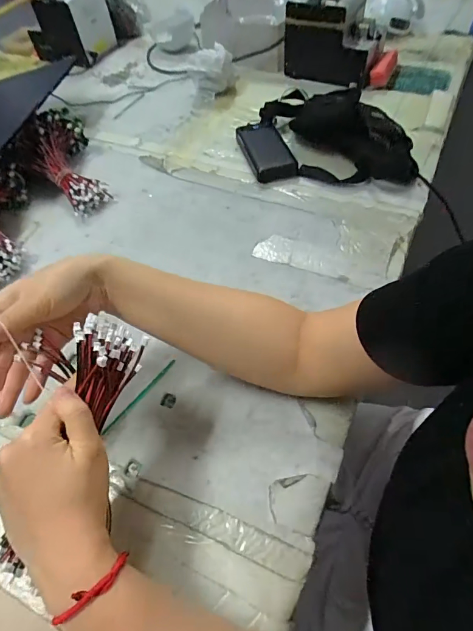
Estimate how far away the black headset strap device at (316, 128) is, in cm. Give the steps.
Endpoints: (236, 141), (412, 141)
True span ≈ 33.0 cm
Span in the image = 412 - 236 = 176 px
Focal length ≈ 390 px
Distance = focal length * true span / span in the image = 390 * 33.0 / 176 = 73.1 cm
